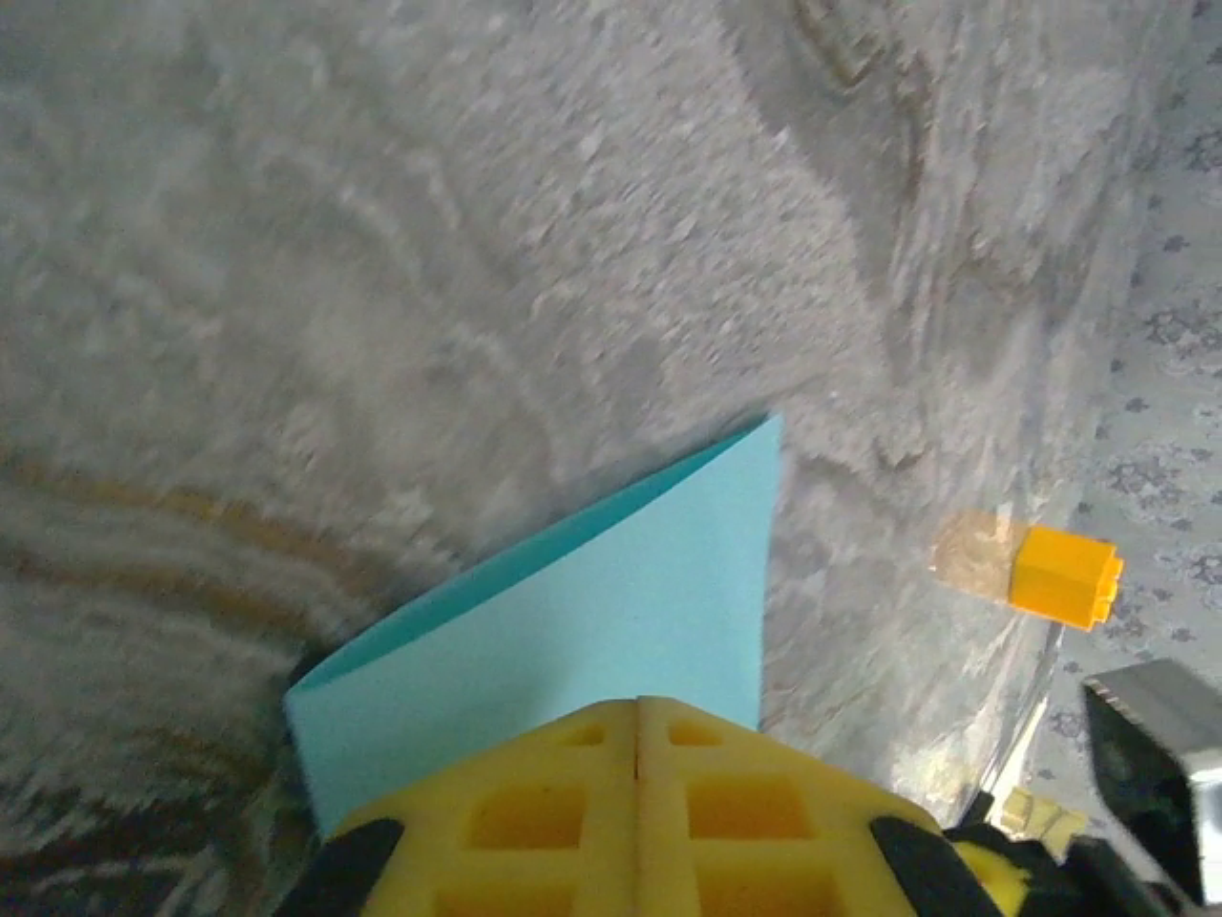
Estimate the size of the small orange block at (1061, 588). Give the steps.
Physical size ≈ 4.3 cm
Opposite edges: (1054, 619), (1076, 536)
Apparent size = √((1076 - 1054)² + (619 - 536)²) = 86 px
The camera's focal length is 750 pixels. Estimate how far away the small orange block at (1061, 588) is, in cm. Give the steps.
Depth = focal length × physical size / apparent size = 750 × 4.3 / 86 = 37.5 cm
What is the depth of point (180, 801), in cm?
7.0
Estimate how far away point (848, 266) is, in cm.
15.4
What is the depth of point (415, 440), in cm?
8.2
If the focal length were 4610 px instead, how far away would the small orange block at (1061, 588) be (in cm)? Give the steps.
Depth = focal length × physical size / apparent size = 4610 × 4.3 / 86 = 230.5 cm
